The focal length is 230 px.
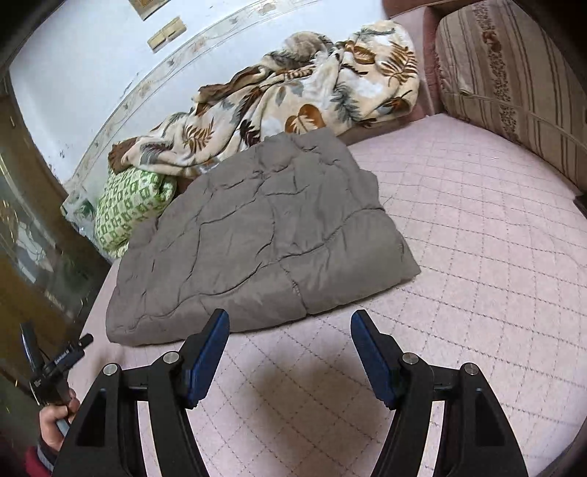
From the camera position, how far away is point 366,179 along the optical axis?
230 millimetres

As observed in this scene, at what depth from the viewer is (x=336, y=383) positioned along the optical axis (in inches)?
6.80

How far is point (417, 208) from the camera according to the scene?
26.4 cm

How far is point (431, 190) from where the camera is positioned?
271 millimetres

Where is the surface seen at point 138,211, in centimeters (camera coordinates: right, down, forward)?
(-48.9, -13.5, 60.3)

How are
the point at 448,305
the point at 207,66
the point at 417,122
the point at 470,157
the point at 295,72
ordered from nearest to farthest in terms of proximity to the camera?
the point at 448,305 → the point at 470,157 → the point at 417,122 → the point at 295,72 → the point at 207,66

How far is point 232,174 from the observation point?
1.129ft

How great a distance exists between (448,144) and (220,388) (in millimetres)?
554

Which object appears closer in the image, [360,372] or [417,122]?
[360,372]

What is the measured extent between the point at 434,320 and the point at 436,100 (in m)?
0.64

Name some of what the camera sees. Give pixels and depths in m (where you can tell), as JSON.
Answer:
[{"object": "striped cushion", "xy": [514, 81]}, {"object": "green-and-white checked folded blanket", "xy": [128, 209], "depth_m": 0.597}, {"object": "crumpled leaf-print blanket", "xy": [294, 99], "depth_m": 0.480}, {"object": "grey-brown quilted garment", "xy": [257, 242], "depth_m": 0.226}, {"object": "pink quilted bed cover", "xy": [477, 264], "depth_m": 0.172}]

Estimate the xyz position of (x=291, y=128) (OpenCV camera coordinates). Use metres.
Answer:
(0.005, -0.311, 0.505)

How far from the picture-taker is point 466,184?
0.24 meters

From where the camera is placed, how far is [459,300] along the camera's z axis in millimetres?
163

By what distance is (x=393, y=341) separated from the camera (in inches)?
3.16

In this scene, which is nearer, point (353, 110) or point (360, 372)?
point (360, 372)

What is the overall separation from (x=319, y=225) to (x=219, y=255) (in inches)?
4.23

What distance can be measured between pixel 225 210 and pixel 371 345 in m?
0.24
